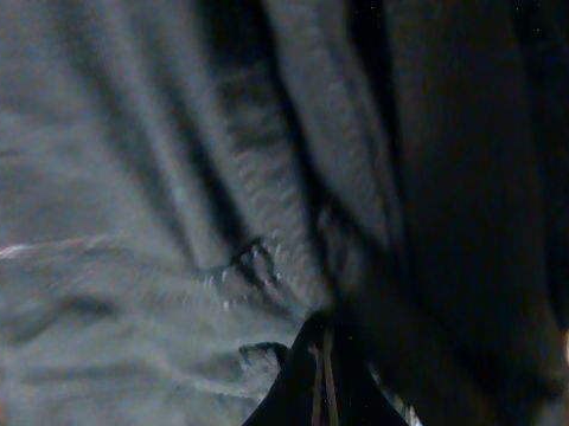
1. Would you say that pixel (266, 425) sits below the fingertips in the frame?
Yes.
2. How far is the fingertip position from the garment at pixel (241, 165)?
Looks like 5.4cm.
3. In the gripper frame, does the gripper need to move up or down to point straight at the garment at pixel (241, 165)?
Move the gripper up.
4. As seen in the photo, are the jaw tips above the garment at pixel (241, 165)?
No.
